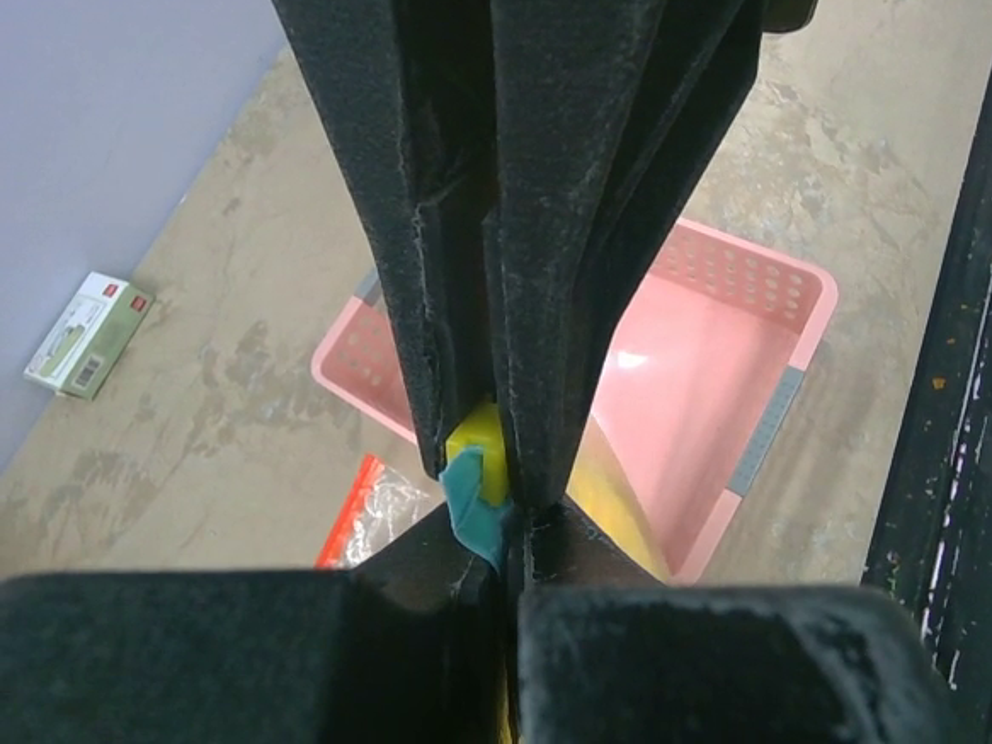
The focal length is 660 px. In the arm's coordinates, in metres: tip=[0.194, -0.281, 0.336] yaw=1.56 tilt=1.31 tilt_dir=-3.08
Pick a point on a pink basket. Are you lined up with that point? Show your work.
Pink basket: pixel (758, 276)
Where the gripper would land if it went straight down: (670, 598)
Offset right in the image: about 0.080 m
Offset up in the image: about 0.186 m
Image right, in the arm's axes = (cos(yaw), sin(yaw)) = (cos(1.56), sin(1.56)) = (0.011, 1.000)
Image up, in the arm's axes = (-sin(yaw), cos(yaw)) = (-1.000, 0.011)
Move = offset right * image right + offset up * image up = 0.080 * (0.011, 1.000) + 0.186 * (-1.000, 0.011) = (-0.185, 0.082) m
Goal = tip + move = (0.194, -0.281) + (-0.185, 0.082) = (0.009, -0.199) m
Length of the move = sqrt((-0.185)^2 + 0.082^2) = 0.202 m
Lined up (within 0.02 m)? 0.202 >= 0.02, so no
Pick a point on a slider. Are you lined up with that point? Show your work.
Slider: pixel (478, 440)
Where the gripper would land if it went straight down: (670, 598)
Offset right in the image: about 0.012 m (measured parallel to the ground, though from here the point appears left of the landing spot)
Offset up in the image: about -0.016 m (measured parallel to the ground, though from here the point appears above the landing spot)
Image right, in the arm's axes = (cos(yaw), sin(yaw)) = (cos(1.56), sin(1.56)) = (0.011, 1.000)
Image up, in the arm's axes = (-sin(yaw), cos(yaw)) = (-1.000, 0.011)
Move = offset right * image right + offset up * image up = 0.012 * (0.011, 1.000) + (-0.016) * (-1.000, 0.011) = (0.016, 0.012) m
Goal = tip + move = (0.194, -0.281) + (0.016, 0.012) = (0.210, -0.269) m
Length of the move = sqrt(0.016^2 + 0.012^2) = 0.02000 m
Lined up (within 0.02 m)? 0.02000 >= 0.02, so no
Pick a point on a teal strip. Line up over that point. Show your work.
Teal strip: pixel (468, 504)
Where the gripper would land if it went straight down: (670, 598)
Offset right in the image: about 0.010 m (measured parallel to the ground, though from here the point appears left of the landing spot)
Offset up in the image: about -0.025 m (measured parallel to the ground, though from here the point appears above the landing spot)
Image right, in the arm's axes = (cos(yaw), sin(yaw)) = (cos(1.56), sin(1.56)) = (0.011, 1.000)
Image up, in the arm's axes = (-sin(yaw), cos(yaw)) = (-1.000, 0.011)
Move = offset right * image right + offset up * image up = 0.010 * (0.011, 1.000) + (-0.025) * (-1.000, 0.011) = (0.025, 0.010) m
Goal = tip + move = (0.194, -0.281) + (0.025, 0.010) = (0.219, -0.271) m
Length of the move = sqrt(0.025^2 + 0.010^2) = 0.027 m
Already lined up (within 0.02 m)? 0.027 >= 0.02, so no
